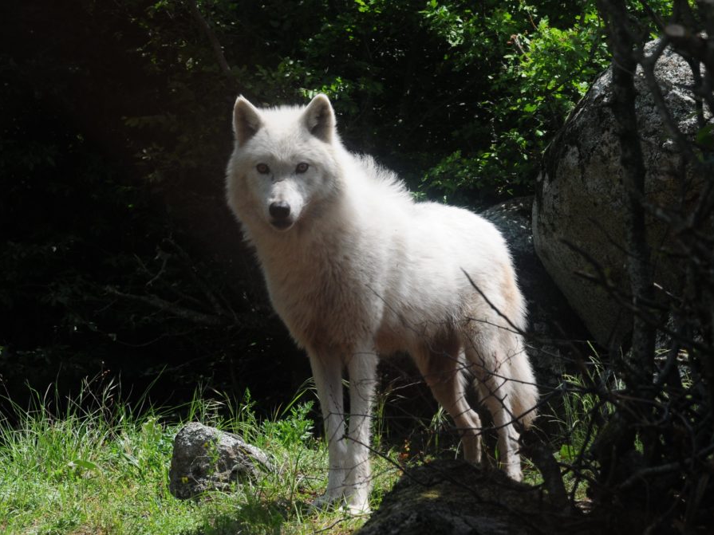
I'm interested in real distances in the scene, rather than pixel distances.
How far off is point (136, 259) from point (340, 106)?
235cm

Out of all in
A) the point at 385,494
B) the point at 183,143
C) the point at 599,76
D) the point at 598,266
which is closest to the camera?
the point at 598,266

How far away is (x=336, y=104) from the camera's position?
6.78 meters

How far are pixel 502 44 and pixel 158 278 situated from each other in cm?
361

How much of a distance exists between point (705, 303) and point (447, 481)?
130 centimetres

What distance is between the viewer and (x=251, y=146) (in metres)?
4.49

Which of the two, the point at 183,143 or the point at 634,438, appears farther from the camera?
the point at 183,143

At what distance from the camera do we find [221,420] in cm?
588

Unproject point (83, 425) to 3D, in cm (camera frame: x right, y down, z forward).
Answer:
(-189, 109, 542)

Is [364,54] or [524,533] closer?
[524,533]

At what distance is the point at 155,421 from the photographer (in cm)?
582

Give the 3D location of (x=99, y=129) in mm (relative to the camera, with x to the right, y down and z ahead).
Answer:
(-2426, -1299, 7399)

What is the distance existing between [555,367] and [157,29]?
444 cm

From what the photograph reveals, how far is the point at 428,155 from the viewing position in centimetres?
753

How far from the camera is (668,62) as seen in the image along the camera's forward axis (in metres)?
5.24

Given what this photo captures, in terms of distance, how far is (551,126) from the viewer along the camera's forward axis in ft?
22.8

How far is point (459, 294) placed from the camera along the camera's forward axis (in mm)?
5096

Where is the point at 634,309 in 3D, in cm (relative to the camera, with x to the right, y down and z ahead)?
(62, 9, 178)

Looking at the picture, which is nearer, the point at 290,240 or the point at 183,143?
the point at 290,240

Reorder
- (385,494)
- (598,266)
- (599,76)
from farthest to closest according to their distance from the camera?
(599,76)
(385,494)
(598,266)

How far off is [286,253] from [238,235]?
118 inches

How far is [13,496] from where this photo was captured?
172 inches

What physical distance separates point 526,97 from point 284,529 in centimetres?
433
